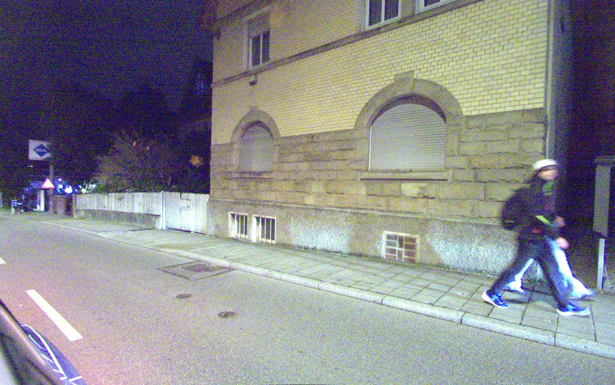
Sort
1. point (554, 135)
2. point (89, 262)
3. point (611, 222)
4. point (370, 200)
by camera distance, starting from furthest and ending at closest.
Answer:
1. point (611, 222)
2. point (89, 262)
3. point (370, 200)
4. point (554, 135)

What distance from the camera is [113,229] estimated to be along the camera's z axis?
45.1 ft

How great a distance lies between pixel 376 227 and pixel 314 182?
2.00 metres

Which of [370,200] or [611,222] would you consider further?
[611,222]

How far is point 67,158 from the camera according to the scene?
28.7 metres

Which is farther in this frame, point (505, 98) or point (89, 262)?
point (89, 262)

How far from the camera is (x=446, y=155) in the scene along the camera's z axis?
608 centimetres

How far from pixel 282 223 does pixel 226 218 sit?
2.51 metres

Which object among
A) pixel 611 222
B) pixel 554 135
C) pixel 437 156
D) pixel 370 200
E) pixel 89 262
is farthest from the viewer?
pixel 611 222

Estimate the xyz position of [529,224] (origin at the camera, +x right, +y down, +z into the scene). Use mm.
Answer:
(2583, 369, 3646)

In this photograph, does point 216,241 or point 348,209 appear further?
point 216,241

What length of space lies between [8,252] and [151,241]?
11.7 feet

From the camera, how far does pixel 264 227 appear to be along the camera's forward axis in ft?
31.5

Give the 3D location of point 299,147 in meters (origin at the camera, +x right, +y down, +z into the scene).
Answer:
(-0.09, -1.11, 8.24)

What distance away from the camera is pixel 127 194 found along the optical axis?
1564 cm

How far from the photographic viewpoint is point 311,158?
26.1 feet

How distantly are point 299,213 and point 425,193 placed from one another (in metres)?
3.21

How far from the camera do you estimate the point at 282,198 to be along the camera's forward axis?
8.67 metres

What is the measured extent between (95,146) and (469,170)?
32877 millimetres

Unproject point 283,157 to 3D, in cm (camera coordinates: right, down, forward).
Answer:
(-51, -89, 859)

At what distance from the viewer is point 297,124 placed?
27.2 ft

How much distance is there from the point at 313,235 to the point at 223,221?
380 centimetres

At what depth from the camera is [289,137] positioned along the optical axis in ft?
27.9
